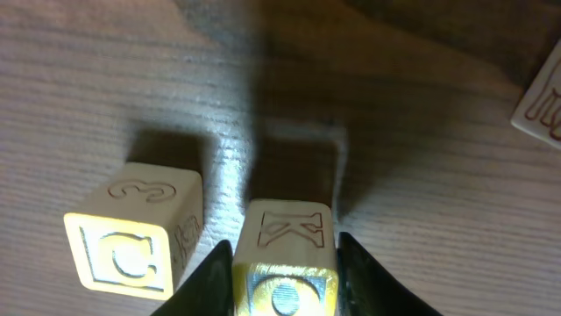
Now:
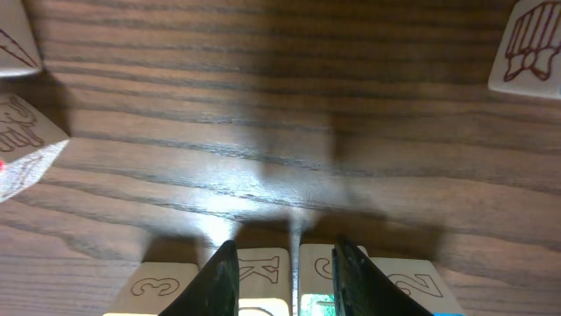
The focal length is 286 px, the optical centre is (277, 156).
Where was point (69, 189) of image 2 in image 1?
out of view
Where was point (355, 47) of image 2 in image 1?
out of view
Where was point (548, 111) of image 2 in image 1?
out of view
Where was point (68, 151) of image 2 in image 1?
out of view
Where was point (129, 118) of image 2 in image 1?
out of view
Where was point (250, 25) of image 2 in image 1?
out of view
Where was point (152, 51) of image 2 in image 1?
out of view
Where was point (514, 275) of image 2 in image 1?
out of view
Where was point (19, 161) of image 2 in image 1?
out of view
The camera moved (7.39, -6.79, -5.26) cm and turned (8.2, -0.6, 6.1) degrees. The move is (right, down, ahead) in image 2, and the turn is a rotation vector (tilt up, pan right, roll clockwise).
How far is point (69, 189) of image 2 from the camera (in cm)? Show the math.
Same point in image 1: out of view, so can't triangulate
Depth ≈ 12.9 cm
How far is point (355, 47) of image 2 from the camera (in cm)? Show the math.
Same point in image 1: out of view, so can't triangulate
Depth ≈ 10.4 cm
